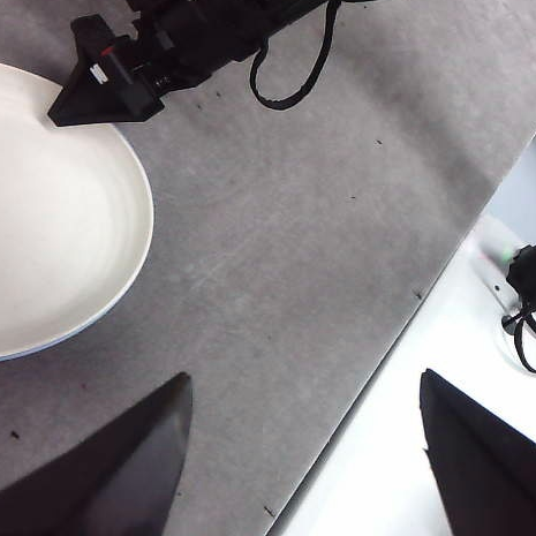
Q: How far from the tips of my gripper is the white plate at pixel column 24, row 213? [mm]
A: 286
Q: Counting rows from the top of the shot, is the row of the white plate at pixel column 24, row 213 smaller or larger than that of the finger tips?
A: smaller
